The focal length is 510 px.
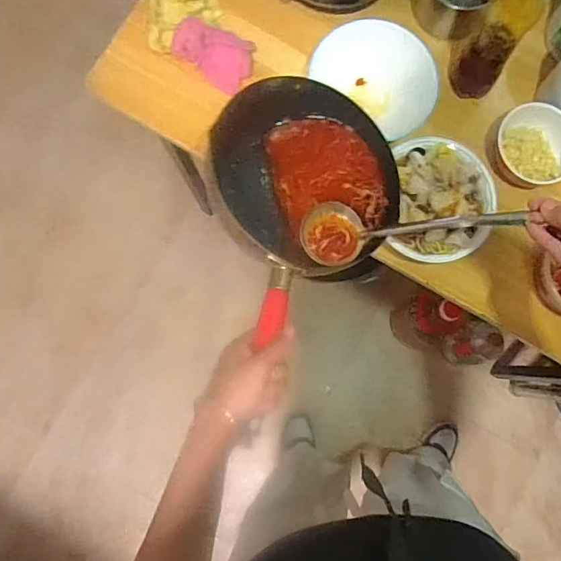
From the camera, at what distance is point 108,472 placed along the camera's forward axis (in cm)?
139.0

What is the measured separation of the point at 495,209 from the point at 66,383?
3.923 ft

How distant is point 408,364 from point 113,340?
813 millimetres

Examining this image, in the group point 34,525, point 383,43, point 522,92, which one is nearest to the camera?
point 383,43

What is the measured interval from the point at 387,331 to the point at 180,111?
849 millimetres

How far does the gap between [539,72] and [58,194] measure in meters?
1.276

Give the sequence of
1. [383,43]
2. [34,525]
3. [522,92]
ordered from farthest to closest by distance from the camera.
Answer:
[34,525] → [522,92] → [383,43]

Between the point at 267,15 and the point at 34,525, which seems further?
the point at 34,525

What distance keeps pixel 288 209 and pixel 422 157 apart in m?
0.201

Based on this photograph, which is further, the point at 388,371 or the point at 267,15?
the point at 388,371

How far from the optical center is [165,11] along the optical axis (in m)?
0.738

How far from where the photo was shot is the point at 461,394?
1.385m

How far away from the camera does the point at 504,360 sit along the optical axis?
1.372 metres

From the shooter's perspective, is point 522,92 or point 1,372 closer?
point 522,92

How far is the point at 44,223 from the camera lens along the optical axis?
1.510m

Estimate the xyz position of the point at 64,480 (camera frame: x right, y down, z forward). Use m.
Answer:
(-0.568, 0.532, 1.385)

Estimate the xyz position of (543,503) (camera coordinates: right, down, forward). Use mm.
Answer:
(750, 637, 1343)

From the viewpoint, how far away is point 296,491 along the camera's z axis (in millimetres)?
741

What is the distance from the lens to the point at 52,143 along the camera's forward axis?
152.6cm

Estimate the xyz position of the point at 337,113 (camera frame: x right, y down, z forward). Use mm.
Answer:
(69, -200, 611)

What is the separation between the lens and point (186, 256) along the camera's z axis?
4.862ft

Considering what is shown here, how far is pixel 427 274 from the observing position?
0.688 meters

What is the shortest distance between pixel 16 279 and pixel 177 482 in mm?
1251
